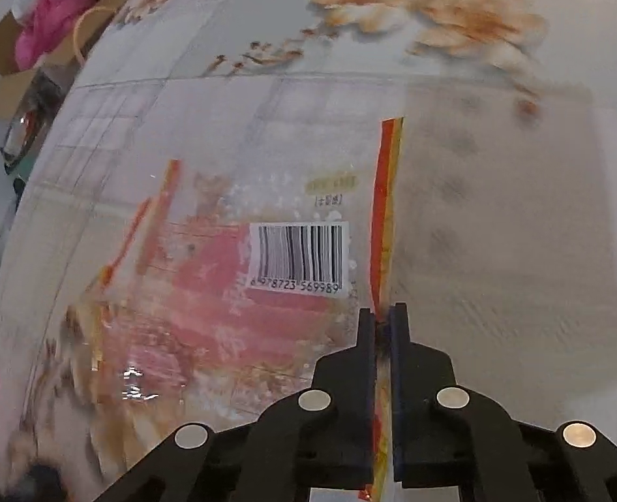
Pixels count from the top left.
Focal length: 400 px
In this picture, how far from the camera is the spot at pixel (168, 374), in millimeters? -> 136 millimeters.
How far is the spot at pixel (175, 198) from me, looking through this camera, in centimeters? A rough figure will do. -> 17 centimeters.
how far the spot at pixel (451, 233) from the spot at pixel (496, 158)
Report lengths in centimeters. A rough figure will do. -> 3 centimeters.
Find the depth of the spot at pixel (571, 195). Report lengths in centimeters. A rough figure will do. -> 11 centimeters.
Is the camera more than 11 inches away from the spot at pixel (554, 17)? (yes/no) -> No.
